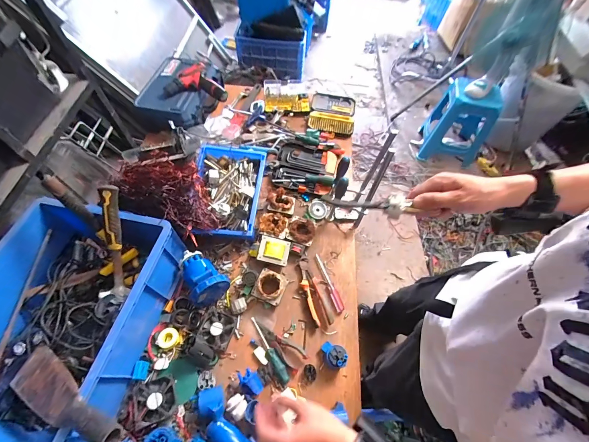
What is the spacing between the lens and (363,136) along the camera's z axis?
7.535 ft

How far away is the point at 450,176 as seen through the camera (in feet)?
1.23

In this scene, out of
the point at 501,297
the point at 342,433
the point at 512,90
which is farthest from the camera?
the point at 512,90

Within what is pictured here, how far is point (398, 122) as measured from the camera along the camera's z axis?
2464mm

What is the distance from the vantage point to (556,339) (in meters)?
0.24

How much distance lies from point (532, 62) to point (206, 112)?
225.3cm

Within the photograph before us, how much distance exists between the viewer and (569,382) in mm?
218

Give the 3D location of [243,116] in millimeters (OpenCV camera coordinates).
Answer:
(-212, -429, 1106)

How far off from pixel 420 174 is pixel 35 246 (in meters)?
2.08

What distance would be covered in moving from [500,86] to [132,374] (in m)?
2.63

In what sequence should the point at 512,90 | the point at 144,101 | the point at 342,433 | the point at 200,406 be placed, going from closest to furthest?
the point at 342,433 → the point at 200,406 → the point at 144,101 → the point at 512,90

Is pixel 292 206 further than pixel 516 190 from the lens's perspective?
Yes

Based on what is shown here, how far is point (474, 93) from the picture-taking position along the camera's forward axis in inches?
74.43

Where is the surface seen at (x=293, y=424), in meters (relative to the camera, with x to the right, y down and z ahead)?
(-0.001, 0.295, 0.391)

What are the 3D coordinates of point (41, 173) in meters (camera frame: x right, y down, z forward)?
(-0.732, -0.136, 0.777)

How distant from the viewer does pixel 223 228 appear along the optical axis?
784 mm

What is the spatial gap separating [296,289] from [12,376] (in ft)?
2.25

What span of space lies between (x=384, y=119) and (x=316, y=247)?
6.820ft

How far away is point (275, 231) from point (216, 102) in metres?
0.60

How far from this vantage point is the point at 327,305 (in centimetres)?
75.3

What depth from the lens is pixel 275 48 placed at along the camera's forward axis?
2345 mm

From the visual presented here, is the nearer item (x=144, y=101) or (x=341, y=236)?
(x=341, y=236)
